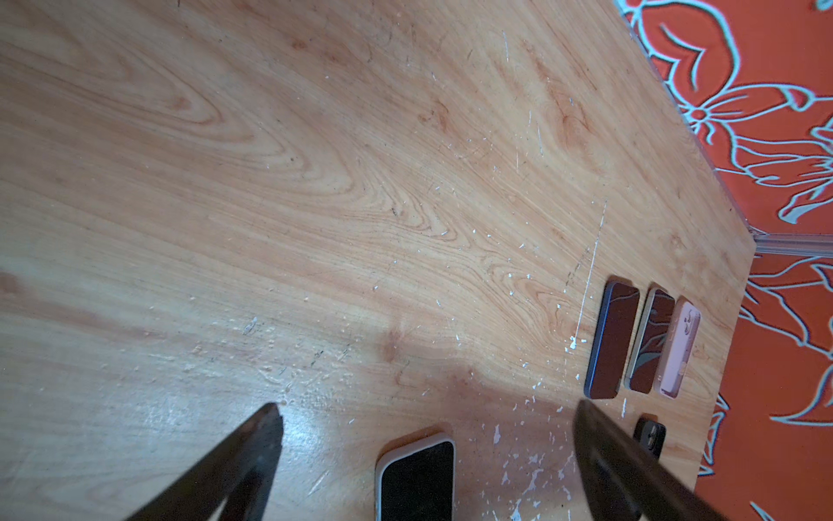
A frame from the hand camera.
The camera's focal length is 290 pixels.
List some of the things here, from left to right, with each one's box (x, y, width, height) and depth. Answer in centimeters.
1. black smartphone: [376, 434, 79, 87], 25.1 cm
2. black smartphone: [584, 280, 56, 119], 38.6 cm
3. pink phone case: [654, 297, 47, 102], 49.6 cm

